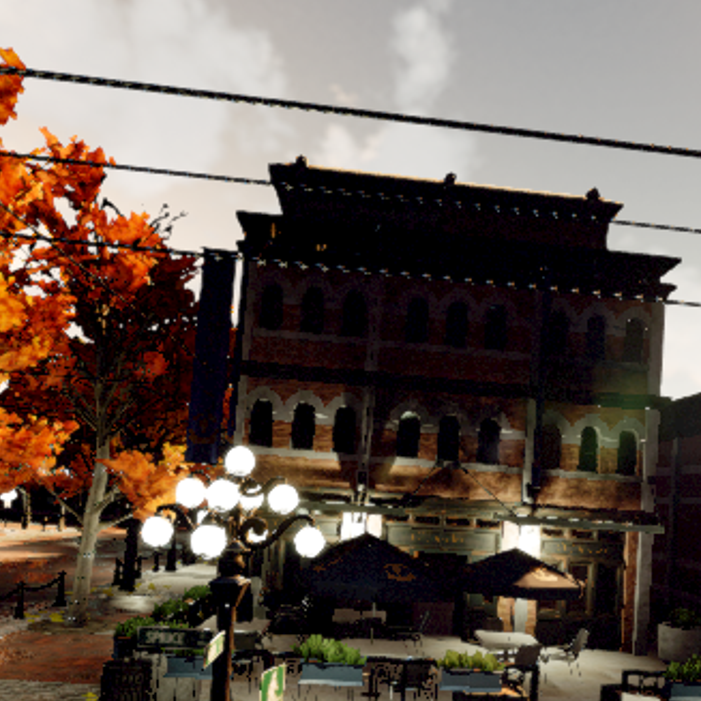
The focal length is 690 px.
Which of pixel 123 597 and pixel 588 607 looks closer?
pixel 588 607

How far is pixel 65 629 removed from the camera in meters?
15.1

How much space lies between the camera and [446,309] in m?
16.9

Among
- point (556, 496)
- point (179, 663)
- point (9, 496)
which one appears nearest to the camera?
point (179, 663)

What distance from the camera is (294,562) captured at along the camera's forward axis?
64.3 ft

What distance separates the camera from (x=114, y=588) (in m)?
21.1

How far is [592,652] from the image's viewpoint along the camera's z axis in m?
14.9

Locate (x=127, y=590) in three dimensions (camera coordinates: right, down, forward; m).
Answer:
(-6.56, 7.25, 20.53)

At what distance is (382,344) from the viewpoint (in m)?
16.8

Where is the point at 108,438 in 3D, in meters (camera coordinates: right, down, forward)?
(-5.45, 2.14, 16.41)

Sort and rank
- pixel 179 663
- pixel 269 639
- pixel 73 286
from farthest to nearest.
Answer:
pixel 73 286, pixel 269 639, pixel 179 663

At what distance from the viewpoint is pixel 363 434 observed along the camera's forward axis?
16239mm

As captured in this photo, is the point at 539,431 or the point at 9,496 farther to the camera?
the point at 539,431

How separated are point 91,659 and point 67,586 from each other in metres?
10.3

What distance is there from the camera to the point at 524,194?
2409 centimetres

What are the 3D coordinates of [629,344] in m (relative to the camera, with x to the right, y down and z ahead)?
(7.06, -0.12, 16.81)

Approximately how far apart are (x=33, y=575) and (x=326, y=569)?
17297 mm

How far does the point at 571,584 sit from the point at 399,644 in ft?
10.7

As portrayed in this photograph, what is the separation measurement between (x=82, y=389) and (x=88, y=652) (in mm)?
6499

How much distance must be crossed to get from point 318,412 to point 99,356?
16.8 ft

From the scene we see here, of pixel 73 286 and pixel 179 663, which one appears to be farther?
pixel 73 286

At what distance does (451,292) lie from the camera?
55.9ft

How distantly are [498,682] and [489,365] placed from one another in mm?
8851
